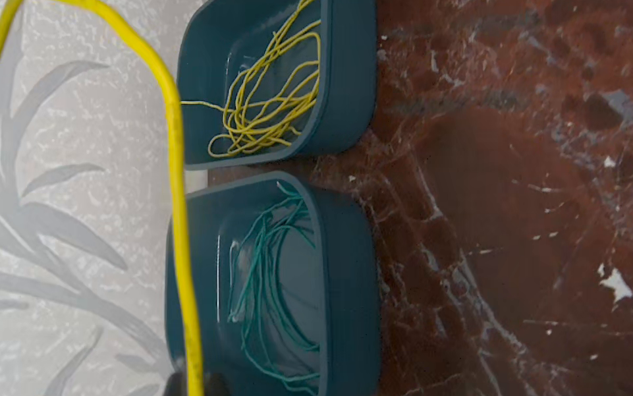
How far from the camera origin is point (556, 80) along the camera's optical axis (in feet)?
0.873

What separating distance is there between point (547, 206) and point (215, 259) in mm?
323

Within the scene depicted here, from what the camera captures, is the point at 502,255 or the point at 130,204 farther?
the point at 130,204

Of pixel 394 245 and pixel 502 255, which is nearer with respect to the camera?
pixel 502 255

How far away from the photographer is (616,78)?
0.249 meters

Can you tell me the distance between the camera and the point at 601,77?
0.252m

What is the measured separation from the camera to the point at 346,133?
1.098 ft

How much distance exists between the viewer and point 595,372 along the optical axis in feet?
0.834

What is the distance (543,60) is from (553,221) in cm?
8.0

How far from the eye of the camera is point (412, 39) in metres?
0.332

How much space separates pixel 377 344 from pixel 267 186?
130 millimetres

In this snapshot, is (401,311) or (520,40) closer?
(520,40)

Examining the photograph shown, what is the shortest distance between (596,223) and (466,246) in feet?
0.214

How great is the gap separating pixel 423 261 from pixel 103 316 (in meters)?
0.368

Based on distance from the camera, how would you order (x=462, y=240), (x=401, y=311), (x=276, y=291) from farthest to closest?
(x=276, y=291)
(x=401, y=311)
(x=462, y=240)

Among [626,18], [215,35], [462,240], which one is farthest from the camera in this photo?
[215,35]

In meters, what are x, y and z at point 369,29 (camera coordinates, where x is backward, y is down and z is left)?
(-0.336, -0.116, -0.036)

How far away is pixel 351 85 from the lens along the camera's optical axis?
1.048 feet

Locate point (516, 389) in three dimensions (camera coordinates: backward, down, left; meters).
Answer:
(-0.279, 0.091, -0.097)

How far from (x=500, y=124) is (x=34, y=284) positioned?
459 mm

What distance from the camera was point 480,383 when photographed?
292 millimetres

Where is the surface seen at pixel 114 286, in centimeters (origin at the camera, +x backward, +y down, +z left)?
(-50.2, 10.0, 24.0)

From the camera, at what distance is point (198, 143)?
1.573 feet
